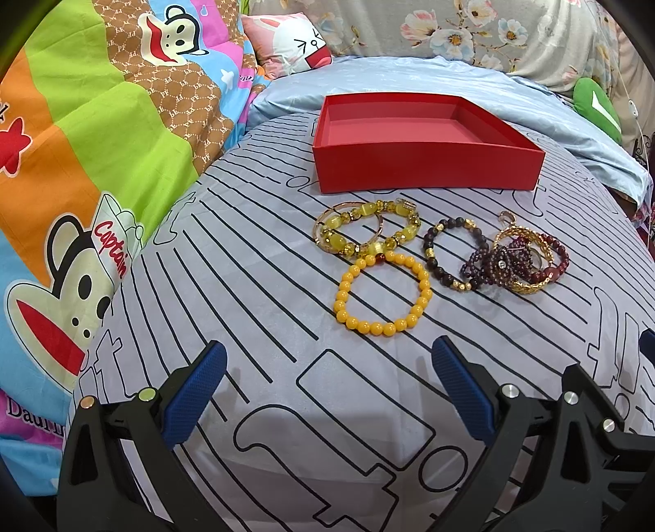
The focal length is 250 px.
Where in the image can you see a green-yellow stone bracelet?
[368,233]

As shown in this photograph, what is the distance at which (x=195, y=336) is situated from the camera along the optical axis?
156 mm

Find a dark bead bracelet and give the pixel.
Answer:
[455, 254]

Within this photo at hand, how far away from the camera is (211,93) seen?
33.8 cm

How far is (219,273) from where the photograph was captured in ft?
0.629

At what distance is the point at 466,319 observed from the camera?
0.451 ft

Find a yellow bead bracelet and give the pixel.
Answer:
[383, 293]

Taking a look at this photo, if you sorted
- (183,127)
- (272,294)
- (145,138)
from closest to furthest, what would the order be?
1. (272,294)
2. (145,138)
3. (183,127)

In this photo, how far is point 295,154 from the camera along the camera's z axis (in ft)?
1.027

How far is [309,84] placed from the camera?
0.521 metres

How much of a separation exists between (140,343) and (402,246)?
0.726 feet

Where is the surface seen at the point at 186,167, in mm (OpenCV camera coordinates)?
(-203, -142, 305)

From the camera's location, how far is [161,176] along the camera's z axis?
0.272 m

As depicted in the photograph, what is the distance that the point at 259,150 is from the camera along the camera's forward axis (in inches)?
13.37

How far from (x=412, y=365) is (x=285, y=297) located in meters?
0.092

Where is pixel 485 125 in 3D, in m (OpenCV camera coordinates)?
(0.232, -0.207, 0.272)

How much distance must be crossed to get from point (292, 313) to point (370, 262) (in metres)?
0.064

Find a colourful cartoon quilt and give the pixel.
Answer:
[82, 163]

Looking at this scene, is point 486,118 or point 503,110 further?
point 503,110

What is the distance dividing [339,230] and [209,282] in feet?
0.376

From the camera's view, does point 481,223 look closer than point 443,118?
Yes

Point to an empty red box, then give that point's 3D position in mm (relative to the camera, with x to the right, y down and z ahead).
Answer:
[425,167], at (89, -89, 204)
